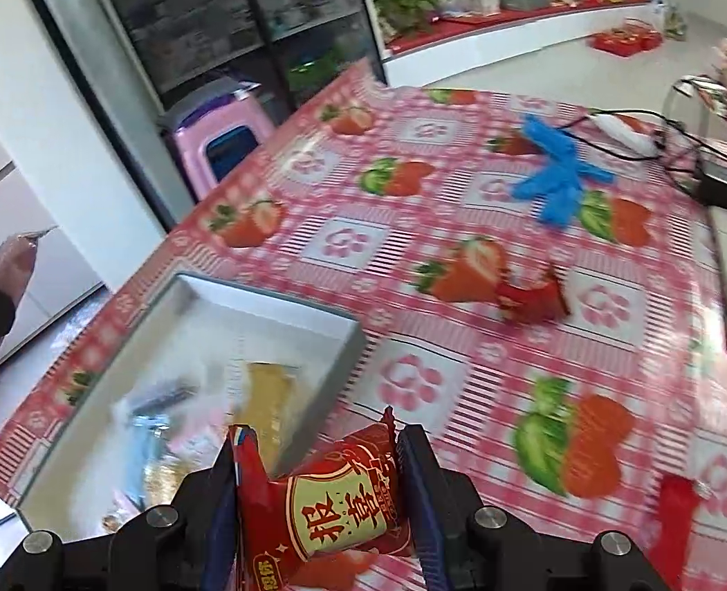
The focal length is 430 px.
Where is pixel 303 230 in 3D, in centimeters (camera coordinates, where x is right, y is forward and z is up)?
(-6.3, 44.8, 7.0)

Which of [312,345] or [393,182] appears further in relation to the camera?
[393,182]

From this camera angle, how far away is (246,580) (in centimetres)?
8.2

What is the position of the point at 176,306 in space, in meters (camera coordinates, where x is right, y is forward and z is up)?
(-0.183, 0.391, -0.009)

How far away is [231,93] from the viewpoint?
44.39 inches

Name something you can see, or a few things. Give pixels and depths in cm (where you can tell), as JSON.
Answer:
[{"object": "red wrapper", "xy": [534, 300], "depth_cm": 29.9}, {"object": "red candy", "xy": [323, 522], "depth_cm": 9.1}, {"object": "yellow bar", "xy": [268, 401], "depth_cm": 28.8}, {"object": "red stick", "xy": [676, 518]}]

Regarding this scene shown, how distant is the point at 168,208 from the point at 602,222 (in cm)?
117.1

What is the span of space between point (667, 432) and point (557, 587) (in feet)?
0.788

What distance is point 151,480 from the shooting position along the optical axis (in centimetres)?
25.4

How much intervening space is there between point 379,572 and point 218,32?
164.5 centimetres

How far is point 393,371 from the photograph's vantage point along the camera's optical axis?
1.010 feet

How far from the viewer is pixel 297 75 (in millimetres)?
1519

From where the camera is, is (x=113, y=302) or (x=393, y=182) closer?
(x=113, y=302)

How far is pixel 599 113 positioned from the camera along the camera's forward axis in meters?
0.475

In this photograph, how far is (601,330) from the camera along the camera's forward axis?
0.293 m

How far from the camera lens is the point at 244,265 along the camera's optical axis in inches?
16.87

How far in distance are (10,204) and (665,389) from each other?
1552 millimetres

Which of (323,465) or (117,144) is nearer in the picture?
(323,465)
